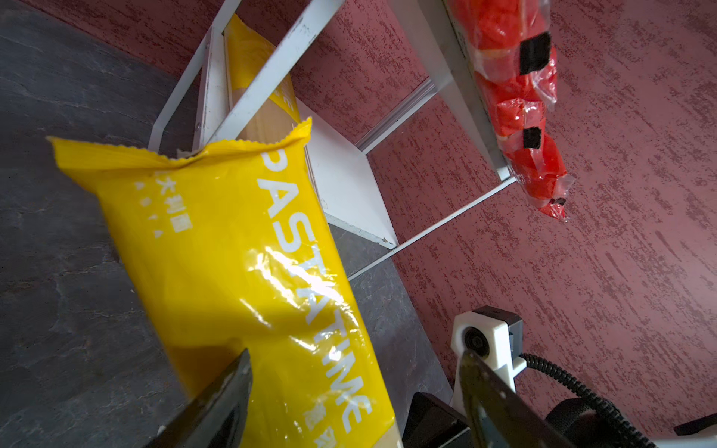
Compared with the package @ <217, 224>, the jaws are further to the right in the image.
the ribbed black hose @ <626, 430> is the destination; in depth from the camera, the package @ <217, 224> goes farther
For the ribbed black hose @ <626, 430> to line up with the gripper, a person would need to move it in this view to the left.
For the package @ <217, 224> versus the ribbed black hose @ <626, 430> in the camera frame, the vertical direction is up.
